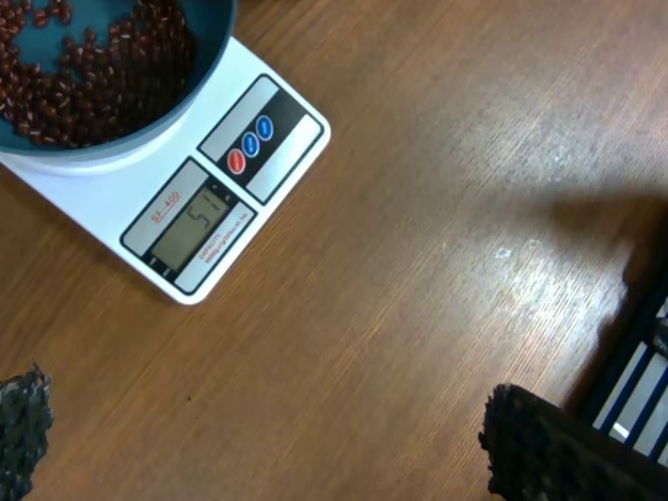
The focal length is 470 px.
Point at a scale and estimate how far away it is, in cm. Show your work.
Position in the image: (176, 200)
Edges: (91, 232), (240, 44)
Size in pixels = sqrt((240 - 91)**2 + (232 - 44)**2) = 240 px
Actual size ~ 15.1 cm
Distance = focal length * actual size / size in pixels = 470 * 15.1 / 240 = 29.6 cm
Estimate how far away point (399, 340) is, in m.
0.321
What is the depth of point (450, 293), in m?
0.330
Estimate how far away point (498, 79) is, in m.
0.355
